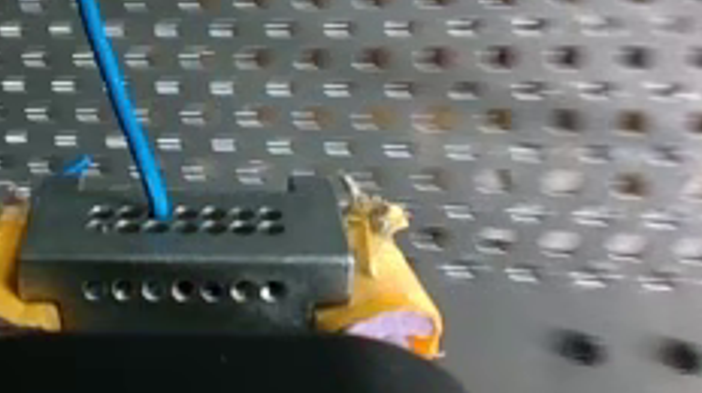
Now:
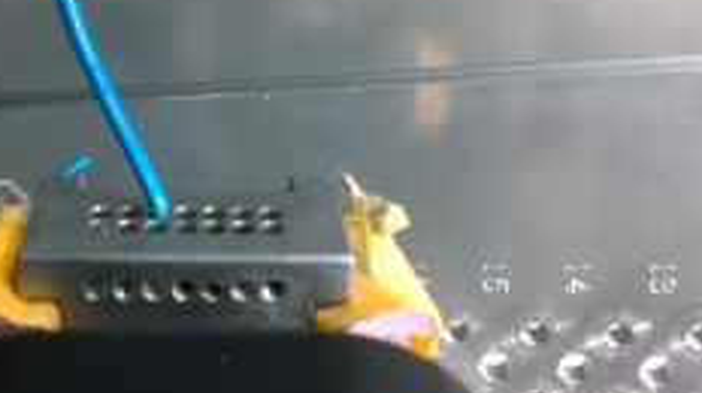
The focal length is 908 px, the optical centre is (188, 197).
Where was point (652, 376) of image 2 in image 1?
out of view
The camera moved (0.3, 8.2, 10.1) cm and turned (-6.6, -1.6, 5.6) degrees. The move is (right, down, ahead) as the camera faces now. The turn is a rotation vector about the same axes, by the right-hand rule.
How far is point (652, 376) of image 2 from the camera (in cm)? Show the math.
In image 1: out of view, so can't triangulate
Depth by eye ≈ 25.8 cm
